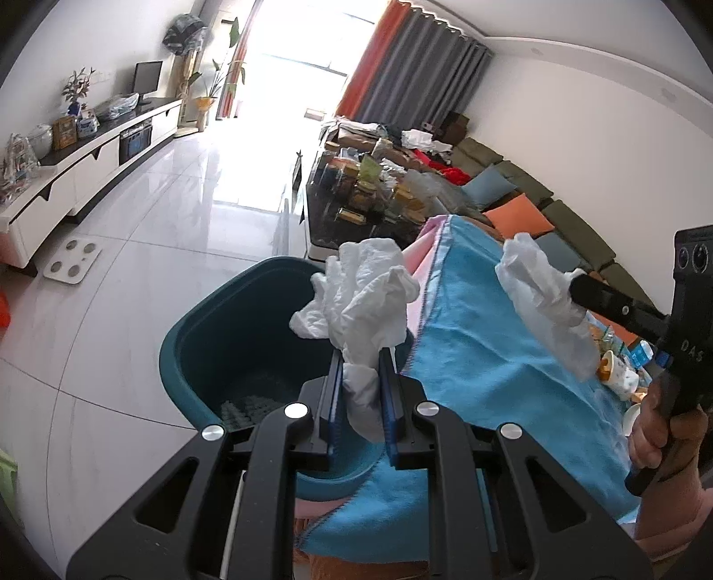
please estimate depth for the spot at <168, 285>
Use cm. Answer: It's roughly 92.1 cm from the lens.
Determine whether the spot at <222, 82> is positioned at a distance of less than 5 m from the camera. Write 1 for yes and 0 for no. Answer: 1
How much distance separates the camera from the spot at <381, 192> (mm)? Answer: It's about 1077 mm away.
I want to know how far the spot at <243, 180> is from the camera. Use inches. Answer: It's roughly 70.0 in from the lens.
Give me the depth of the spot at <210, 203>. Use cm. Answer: Looks like 142.8 cm.
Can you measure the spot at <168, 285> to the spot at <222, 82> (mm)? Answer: It comes to 2734 mm.
